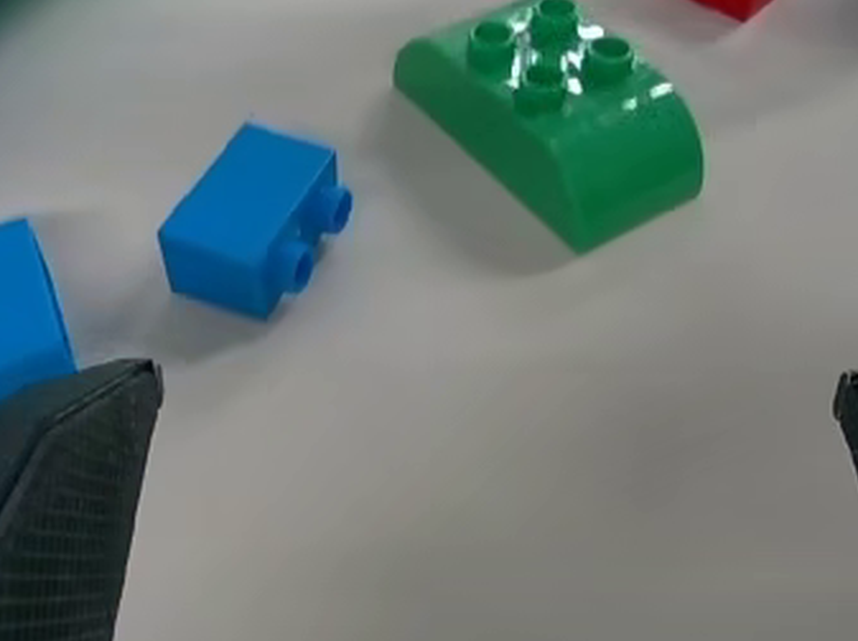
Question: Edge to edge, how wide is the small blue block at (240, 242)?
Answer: 25 mm

